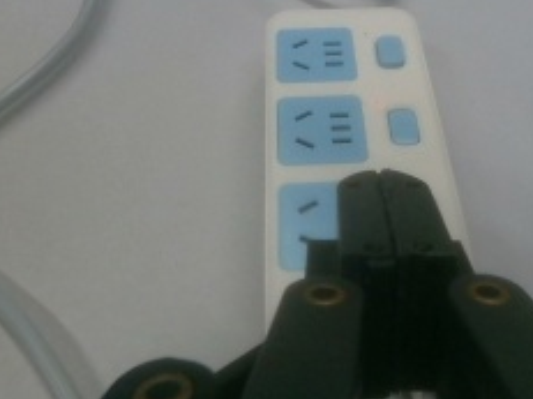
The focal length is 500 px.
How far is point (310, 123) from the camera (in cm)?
19.9
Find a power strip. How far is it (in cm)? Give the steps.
Position in the image: (354, 118)
Opposite edges: (266, 167), (448, 167)
Span in pixels = 448 − 266 = 182 px
Real span ≈ 6.9 cm
Depth = focal length × real span / span in pixels = 500 × 6.9 / 182 = 19.0 cm
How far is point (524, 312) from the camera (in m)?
0.067
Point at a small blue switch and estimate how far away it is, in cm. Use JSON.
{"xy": [404, 123], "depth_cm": 20.0}
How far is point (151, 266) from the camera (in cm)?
19.6
